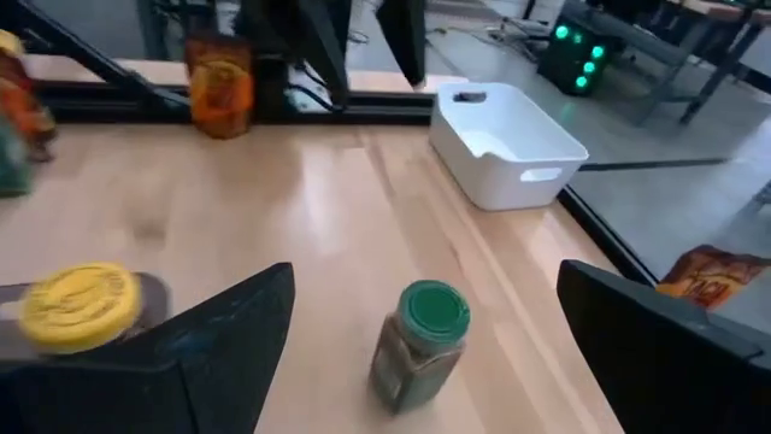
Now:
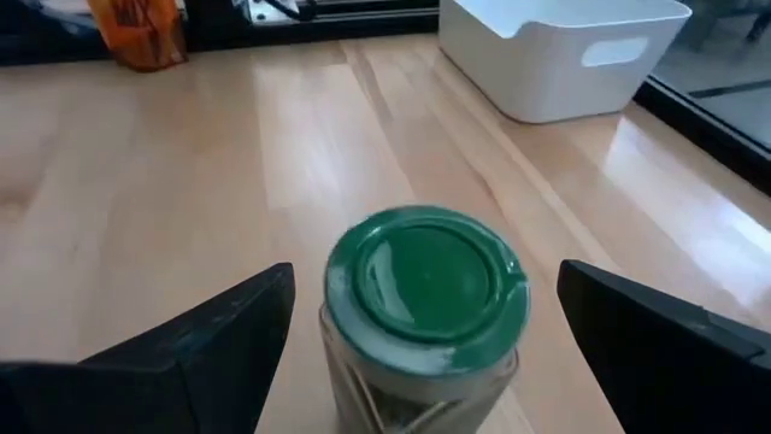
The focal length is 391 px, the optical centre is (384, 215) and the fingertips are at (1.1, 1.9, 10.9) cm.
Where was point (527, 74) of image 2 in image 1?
[486, 181]
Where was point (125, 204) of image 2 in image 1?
[227, 243]
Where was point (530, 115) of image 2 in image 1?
[487, 205]
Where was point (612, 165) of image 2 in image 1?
[535, 247]
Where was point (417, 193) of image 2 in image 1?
[411, 252]
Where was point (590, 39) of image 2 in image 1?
[526, 167]
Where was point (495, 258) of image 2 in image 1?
[460, 303]
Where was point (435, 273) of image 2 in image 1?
[436, 308]
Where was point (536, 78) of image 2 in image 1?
[492, 185]
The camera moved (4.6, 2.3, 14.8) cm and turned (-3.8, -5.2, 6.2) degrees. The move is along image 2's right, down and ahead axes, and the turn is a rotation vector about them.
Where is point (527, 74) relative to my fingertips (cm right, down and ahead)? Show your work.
In image 1: (486, 181)
Lens distortion: small
Without the rotation = (486, 181) rotated by (3.8, 5.2, -6.2) degrees = (520, 140)
Disparity in y = 140 - 74 = 66 px
Pixels from centre = 140 - 215 = -75 px
Depth = (focal length * move down - pixels from centre * move ahead) / disparity = (391 * 2.3 - (-75) * 14.8) / 66 = (899.3 - (-1110)) / 66 = 2009.3 / 66 = 30.4 cm
Right of the camera = (x - centre x) * depth / focal length = (527 - 384) * 30.4 / 391 = 11.1 cm
Down from the camera = (y - centre y) * depth / focal length = (74 - 215) * 30.4 / 391 = -11.0 cm
Offset = (right, down, depth) - fingertips = (11.1, -11.0, 30.4) - (1.1, 1.9, 10.9) = (10.0, -12.9, 19.5) cm
Between the fingers? no
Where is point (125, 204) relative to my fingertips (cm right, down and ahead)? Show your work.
In image 1: (227, 243)
Lens distortion: small
Without the rotation = (227, 243) rotated by (3.8, 5.2, -6.2) degrees = (270, 231)
Disparity in x = 270 - 125 = 145 px
Pixels from centre = 270 - 384 = -114 px
Depth = (focal length * move right - pixels from centre * move ahead) / disparity = (391 * 4.6 - (-114) * 14.8) / 145 = (1798.6 - (-1687.2)) / 145 = 3485.8 / 145 = 24.0 cm
Right of the camera = (x - centre x) * depth / focal length = (125 - 384) * 24.0 / 391 = -15.9 cm
Down from the camera = (y - centre y) * depth / focal length = (204 - 215) * 24.0 / 391 = -0.7 cm
Offset = (right, down, depth) - fingertips = (-15.9, -0.7, 24.0) - (1.1, 1.9, 10.9) = (-17.0, -2.6, 13.1) cm
Between the fingers? no
